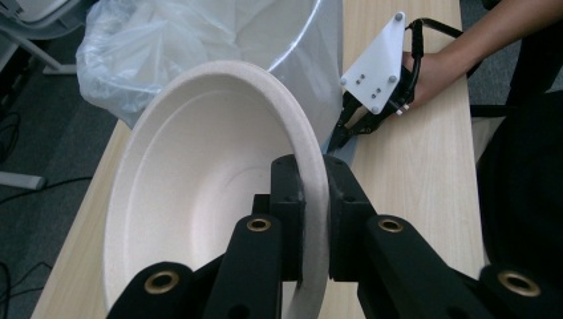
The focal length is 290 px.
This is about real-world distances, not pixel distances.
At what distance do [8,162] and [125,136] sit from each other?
163.3 centimetres

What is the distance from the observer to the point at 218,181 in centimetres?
19.3

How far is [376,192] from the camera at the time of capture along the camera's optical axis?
0.38 meters

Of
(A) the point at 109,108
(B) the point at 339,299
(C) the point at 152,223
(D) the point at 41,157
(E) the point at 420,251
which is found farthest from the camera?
(D) the point at 41,157

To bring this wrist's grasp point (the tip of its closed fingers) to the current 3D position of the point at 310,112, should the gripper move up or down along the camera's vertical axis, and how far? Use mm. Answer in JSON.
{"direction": "up", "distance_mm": 48}

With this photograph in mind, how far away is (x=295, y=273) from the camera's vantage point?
0.08 metres

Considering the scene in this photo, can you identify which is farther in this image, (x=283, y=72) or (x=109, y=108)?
(x=109, y=108)

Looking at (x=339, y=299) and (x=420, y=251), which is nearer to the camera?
(x=420, y=251)

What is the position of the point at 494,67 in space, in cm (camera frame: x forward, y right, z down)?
(110.7, 82.5, -35.9)

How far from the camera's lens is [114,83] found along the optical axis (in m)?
0.22

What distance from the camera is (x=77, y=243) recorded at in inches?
18.15

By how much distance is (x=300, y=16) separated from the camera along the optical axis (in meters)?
0.31

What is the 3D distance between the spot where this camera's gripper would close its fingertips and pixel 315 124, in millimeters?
160

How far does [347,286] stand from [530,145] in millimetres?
315

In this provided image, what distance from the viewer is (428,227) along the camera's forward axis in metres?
0.34

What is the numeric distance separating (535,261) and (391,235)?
419mm

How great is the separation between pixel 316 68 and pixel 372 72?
8.3cm

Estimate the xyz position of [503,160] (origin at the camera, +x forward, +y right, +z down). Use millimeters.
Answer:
(408, 318, 1)

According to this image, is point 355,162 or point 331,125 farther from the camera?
point 355,162

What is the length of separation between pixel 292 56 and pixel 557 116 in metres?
0.41

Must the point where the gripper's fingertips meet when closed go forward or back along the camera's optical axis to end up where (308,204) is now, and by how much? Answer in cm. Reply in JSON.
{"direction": "back", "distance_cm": 2.8}

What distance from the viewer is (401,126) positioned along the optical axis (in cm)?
40.4

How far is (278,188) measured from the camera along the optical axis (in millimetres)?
84

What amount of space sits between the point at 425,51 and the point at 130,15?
0.41 metres

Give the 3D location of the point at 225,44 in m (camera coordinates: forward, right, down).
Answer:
(0.366, -0.072, -0.146)

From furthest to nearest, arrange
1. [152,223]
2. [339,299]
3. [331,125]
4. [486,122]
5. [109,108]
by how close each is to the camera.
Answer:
[486,122] > [339,299] > [331,125] > [109,108] > [152,223]

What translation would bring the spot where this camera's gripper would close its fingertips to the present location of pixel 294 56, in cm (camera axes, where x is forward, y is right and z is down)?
(7.7, -0.1, -7.6)
